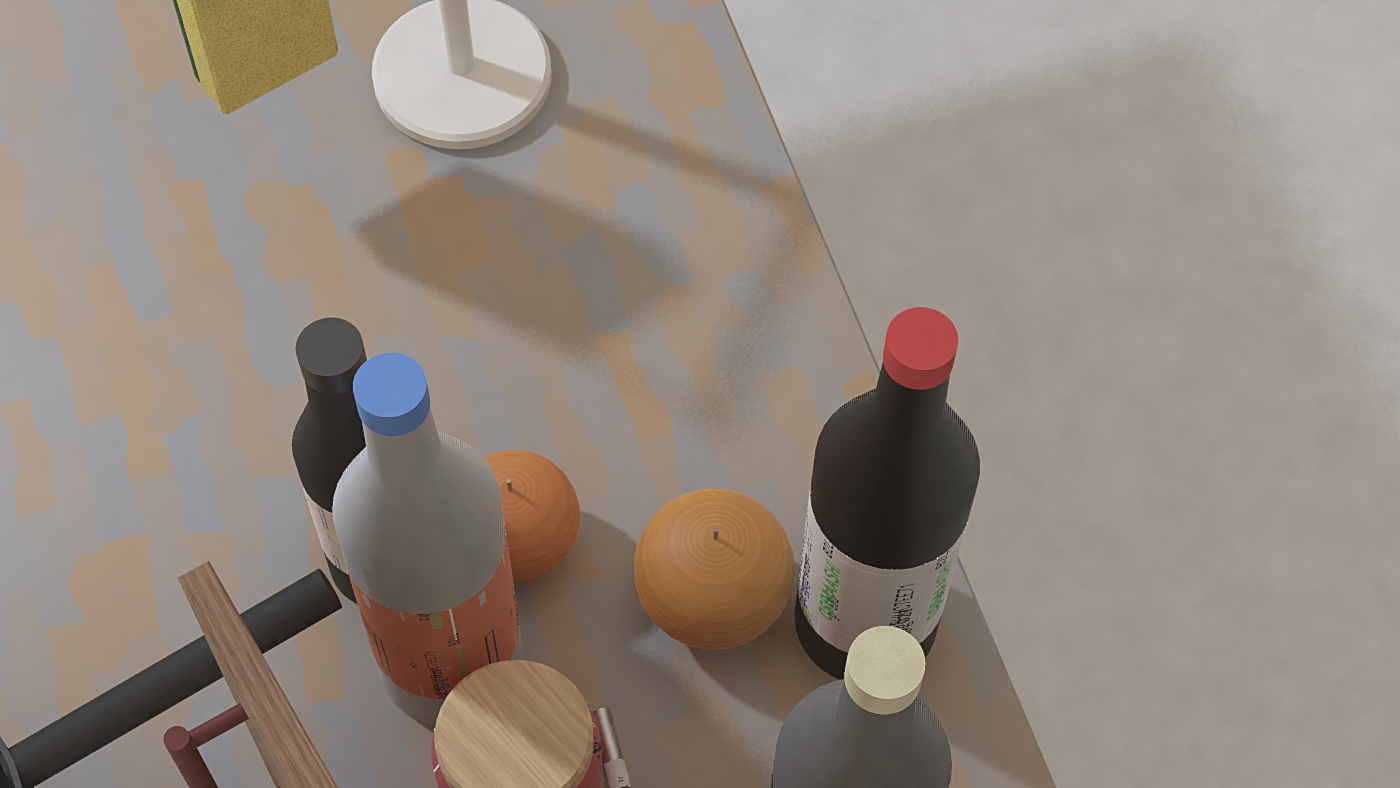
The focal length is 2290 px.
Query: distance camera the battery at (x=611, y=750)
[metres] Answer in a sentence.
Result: The battery at (x=611, y=750) appears at a camera distance of 1.16 meters.
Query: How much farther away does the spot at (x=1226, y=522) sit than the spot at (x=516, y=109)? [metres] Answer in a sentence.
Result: Along the optical axis, the spot at (x=1226, y=522) lies beyond the spot at (x=516, y=109) by 0.78 meters.
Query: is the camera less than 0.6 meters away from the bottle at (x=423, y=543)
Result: no
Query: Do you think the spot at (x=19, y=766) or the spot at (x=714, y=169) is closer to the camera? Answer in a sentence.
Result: Between the spot at (x=19, y=766) and the spot at (x=714, y=169), the lens is nearest to the spot at (x=19, y=766).
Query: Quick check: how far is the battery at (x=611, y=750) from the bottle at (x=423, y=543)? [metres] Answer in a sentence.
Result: The direct distance between the battery at (x=611, y=750) and the bottle at (x=423, y=543) works out to 0.21 meters.
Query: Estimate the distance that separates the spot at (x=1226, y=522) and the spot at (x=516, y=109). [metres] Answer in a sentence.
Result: The straight-line distance between the spot at (x=1226, y=522) and the spot at (x=516, y=109) is 1.02 meters.
